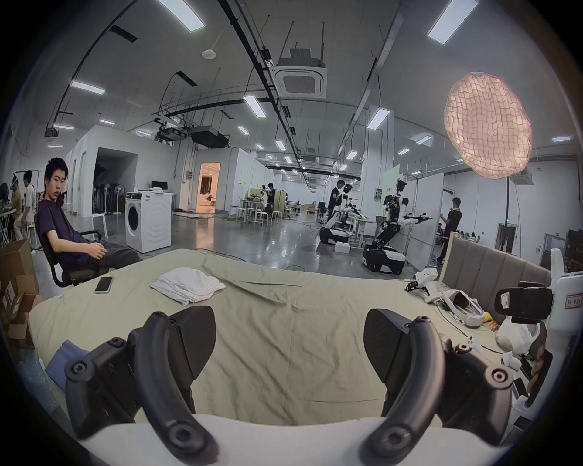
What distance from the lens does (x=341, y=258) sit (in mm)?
3102

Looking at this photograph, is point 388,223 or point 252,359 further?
point 388,223

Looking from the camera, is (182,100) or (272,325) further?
(182,100)

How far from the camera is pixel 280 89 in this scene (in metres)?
2.77

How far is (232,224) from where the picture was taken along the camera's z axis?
500.4 cm

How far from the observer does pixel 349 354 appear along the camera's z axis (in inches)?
15.60

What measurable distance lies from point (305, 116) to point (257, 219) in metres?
4.72

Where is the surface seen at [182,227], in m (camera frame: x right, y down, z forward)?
(-2.788, -0.142, 3.824)

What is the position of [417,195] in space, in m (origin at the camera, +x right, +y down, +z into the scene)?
(2.577, -0.791, 2.888)

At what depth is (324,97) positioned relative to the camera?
2.90 m

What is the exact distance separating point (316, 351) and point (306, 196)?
6.90 m

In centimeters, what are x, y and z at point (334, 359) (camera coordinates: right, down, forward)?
(11.6, 34.5, 37.8)

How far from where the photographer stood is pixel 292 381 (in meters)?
0.30

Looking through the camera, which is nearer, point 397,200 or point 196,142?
point 397,200

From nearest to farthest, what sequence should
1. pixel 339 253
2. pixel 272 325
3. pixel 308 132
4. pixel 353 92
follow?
1. pixel 272 325
2. pixel 339 253
3. pixel 353 92
4. pixel 308 132

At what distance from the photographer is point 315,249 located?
3.55 m

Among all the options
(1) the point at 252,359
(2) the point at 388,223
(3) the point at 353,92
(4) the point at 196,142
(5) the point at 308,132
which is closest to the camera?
(1) the point at 252,359

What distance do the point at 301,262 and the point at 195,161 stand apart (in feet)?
22.91

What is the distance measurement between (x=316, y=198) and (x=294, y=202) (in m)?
0.92

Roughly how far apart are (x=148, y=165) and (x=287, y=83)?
5.90 metres

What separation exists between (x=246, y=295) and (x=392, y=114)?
745.0cm

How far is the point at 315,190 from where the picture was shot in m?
7.01

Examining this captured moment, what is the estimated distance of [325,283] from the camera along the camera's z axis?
88.1cm
